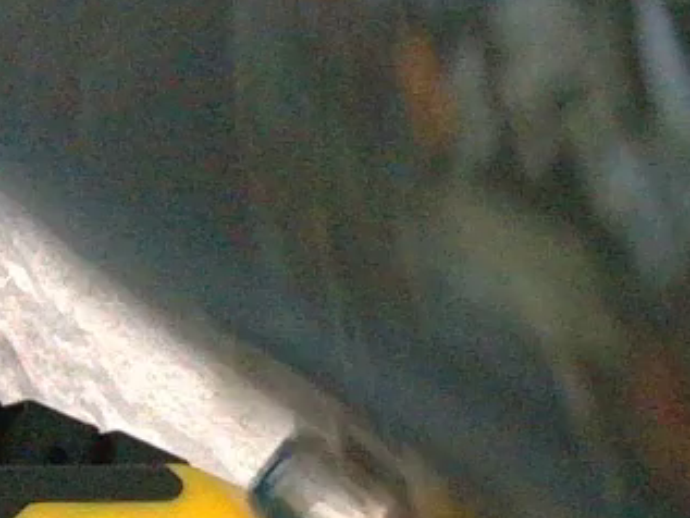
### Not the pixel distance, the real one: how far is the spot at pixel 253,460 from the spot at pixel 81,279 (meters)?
Somewhere around 0.120 m.

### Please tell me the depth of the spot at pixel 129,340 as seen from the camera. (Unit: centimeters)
Looks like 35.7 cm.

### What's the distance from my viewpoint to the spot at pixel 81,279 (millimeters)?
About 375 mm from the camera.

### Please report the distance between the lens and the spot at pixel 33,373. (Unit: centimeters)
Roughly 43.5 cm from the viewpoint.

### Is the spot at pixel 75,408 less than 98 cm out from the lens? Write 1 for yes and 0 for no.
1

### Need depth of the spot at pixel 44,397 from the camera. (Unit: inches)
Roughly 17.1 in from the viewpoint.

